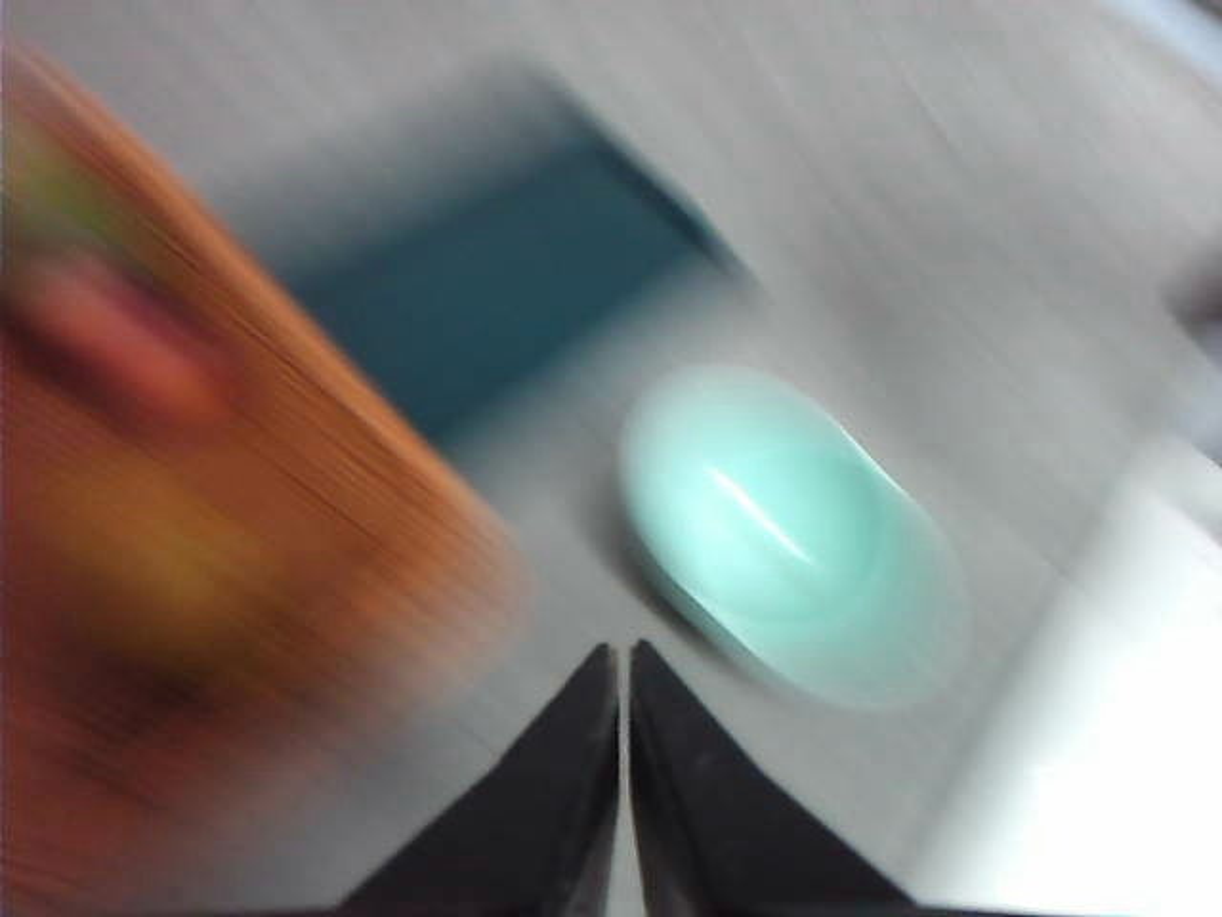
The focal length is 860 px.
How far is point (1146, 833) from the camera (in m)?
0.39
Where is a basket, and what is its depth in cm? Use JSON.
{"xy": [212, 575], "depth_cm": 32.2}
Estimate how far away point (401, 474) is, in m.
0.34
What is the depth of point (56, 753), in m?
0.31
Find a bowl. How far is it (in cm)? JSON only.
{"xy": [793, 537], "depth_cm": 43.3}
